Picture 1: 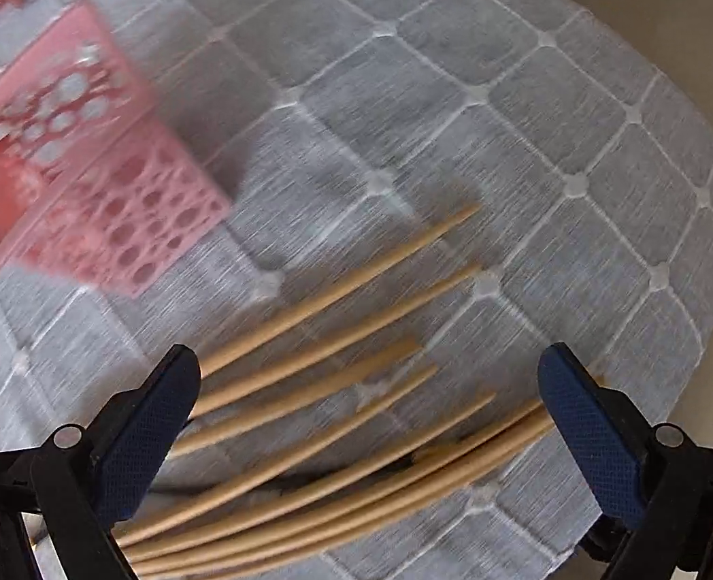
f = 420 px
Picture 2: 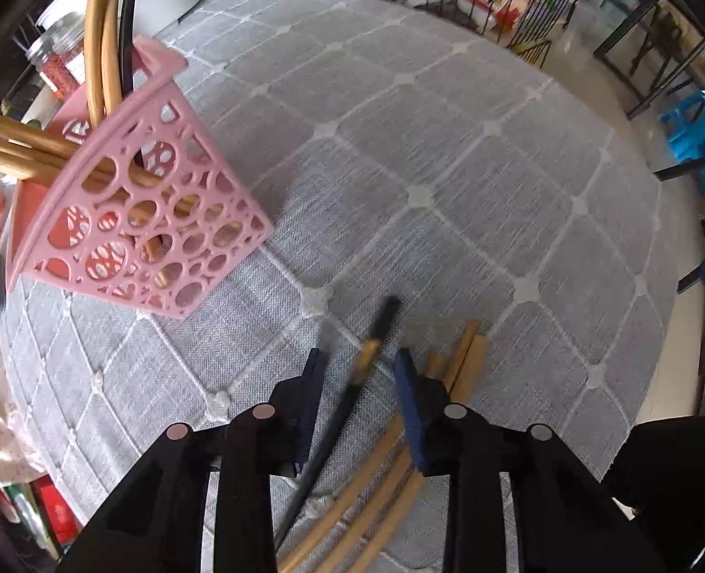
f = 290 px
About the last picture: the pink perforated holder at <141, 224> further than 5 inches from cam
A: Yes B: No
B
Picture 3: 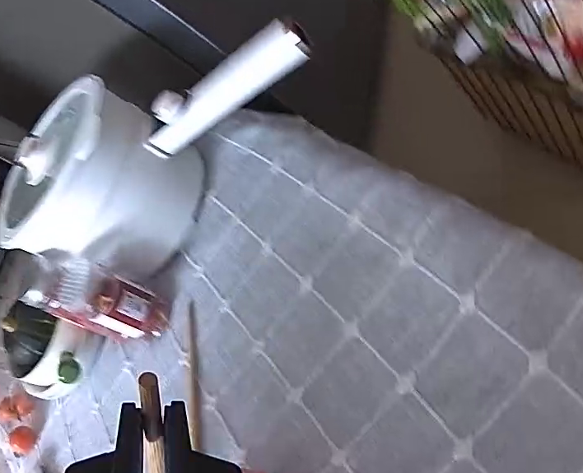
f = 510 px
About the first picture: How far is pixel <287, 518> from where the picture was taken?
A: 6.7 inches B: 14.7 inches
A
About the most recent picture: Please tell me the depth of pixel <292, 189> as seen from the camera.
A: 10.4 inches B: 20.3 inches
B
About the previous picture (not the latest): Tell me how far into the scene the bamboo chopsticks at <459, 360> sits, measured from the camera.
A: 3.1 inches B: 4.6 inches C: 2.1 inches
B
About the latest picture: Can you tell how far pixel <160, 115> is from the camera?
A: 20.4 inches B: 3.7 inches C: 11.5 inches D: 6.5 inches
A
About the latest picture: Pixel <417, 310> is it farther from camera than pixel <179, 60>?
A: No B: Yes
A
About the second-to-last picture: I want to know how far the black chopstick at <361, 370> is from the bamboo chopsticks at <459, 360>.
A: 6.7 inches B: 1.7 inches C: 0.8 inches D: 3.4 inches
B
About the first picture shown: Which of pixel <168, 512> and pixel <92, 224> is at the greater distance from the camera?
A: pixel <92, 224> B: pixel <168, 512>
B
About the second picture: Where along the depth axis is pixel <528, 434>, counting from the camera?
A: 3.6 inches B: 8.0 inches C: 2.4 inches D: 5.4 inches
C
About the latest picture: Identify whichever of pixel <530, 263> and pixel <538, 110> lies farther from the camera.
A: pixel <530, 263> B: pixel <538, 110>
B
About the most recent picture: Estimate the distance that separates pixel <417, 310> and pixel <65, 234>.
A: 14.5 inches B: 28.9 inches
A
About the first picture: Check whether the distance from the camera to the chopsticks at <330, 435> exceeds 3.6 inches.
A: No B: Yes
B
